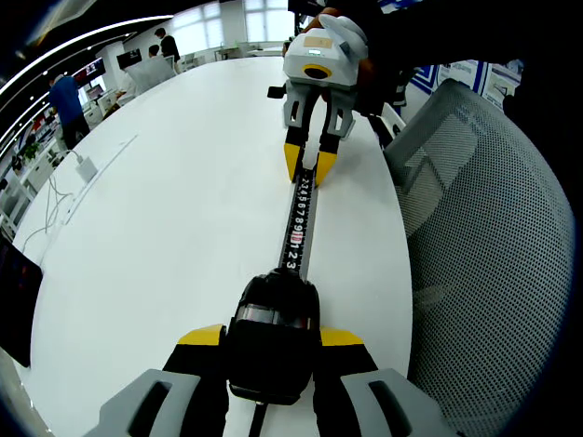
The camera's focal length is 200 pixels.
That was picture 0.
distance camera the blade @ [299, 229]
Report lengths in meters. The depth is 0.207 m.
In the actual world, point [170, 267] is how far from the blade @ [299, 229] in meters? Best guess: 0.142 m.
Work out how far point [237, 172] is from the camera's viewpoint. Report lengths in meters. Roughly 0.262 m from the viewpoint.
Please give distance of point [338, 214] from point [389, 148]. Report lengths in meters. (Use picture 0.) My estimate is 0.195 m.
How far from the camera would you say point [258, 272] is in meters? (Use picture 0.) It's 0.177 m away.
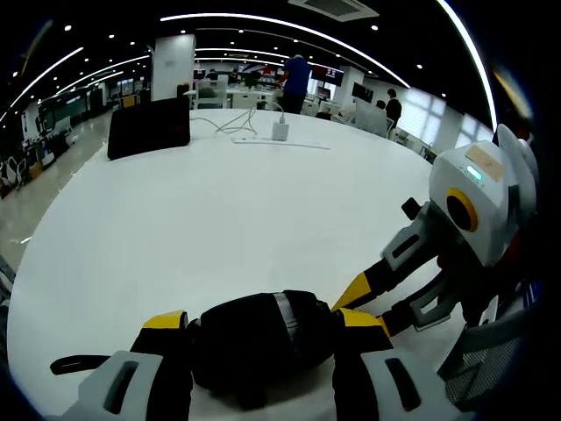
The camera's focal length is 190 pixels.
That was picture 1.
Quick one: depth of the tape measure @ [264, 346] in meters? Roughly 0.062 m from the viewpoint.
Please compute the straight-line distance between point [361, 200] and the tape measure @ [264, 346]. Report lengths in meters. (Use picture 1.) That's roughly 0.324 m.
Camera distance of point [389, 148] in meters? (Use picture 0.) The camera is 0.309 m from point [389, 148].
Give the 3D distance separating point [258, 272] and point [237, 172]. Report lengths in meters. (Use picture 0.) Looks like 0.149 m.
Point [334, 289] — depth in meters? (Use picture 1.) The camera is 0.175 m from point [334, 289].
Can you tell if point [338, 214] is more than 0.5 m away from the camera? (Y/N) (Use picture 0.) N
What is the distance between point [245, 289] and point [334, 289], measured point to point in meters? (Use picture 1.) That's roughly 0.090 m.
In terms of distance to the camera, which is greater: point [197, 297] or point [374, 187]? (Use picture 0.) I'd go with point [374, 187].
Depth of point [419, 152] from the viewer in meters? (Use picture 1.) Maybe 3.603 m.
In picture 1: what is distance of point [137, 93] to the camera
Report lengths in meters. Close to 3.418 m.
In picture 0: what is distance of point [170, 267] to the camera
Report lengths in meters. It's about 0.174 m away.
